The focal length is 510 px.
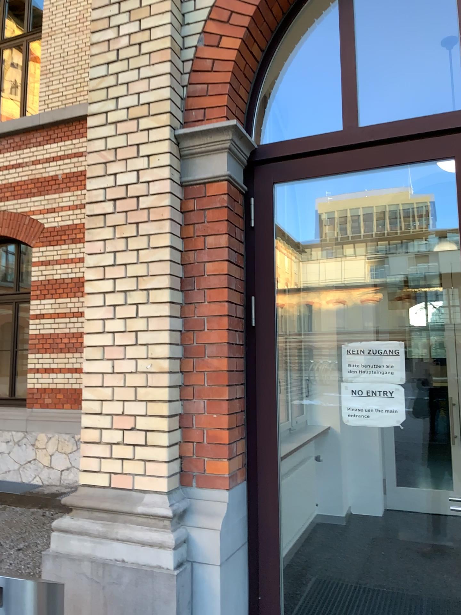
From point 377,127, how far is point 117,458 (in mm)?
2119

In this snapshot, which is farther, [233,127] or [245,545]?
[233,127]

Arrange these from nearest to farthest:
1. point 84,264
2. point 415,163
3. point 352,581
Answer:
point 415,163 < point 84,264 < point 352,581

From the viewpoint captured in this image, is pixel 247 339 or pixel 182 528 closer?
pixel 182 528

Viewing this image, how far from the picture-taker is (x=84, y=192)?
2795 mm

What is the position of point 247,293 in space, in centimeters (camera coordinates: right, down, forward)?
(9, -4, 268)

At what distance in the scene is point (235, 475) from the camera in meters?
2.50

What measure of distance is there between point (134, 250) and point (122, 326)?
400 mm

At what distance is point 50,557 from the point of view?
2.49 meters

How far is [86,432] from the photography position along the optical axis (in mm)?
2625

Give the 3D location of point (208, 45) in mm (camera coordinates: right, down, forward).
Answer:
(-113, -1393, 2781)

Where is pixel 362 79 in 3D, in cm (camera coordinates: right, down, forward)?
(116, -193, 443)

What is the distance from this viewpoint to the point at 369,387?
253 centimetres

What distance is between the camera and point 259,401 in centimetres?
264

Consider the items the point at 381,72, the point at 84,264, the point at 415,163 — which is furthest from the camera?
the point at 381,72

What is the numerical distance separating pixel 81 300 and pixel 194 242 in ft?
2.24

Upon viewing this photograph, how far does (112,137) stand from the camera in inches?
109

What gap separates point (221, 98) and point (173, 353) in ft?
4.56

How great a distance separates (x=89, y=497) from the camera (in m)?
2.51

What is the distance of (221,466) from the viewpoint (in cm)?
249

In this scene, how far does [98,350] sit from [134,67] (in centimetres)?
153

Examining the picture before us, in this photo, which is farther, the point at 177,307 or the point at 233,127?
the point at 233,127

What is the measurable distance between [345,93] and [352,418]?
1704 mm
